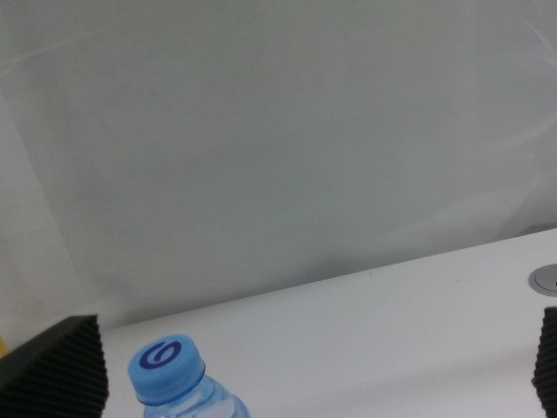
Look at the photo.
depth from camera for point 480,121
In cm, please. ~55.3 cm.
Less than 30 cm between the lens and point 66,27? No.
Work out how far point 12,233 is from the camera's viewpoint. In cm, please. ~57.7 cm.
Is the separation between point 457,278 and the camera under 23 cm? No.
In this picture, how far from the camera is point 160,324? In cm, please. ~59.6 cm.
